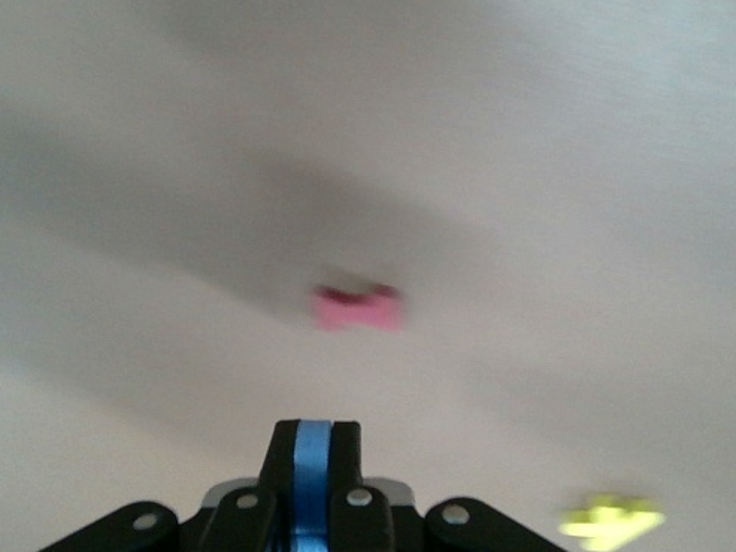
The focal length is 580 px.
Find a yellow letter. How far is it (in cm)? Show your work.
Location: (611, 524)
Edge pixels: (577, 537), (645, 498)
Size in pixels = √((645 − 577)² + (537 − 498)²) = 78 px
True size ≈ 3.5 cm
Distance from the camera = focal length × true size / size in pixels = 580 × 3.5 / 78 = 26.0 cm
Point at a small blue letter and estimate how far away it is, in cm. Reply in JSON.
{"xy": [308, 472], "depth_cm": 13.0}
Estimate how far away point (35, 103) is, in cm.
21.3
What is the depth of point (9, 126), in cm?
21.8
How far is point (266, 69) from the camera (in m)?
0.20
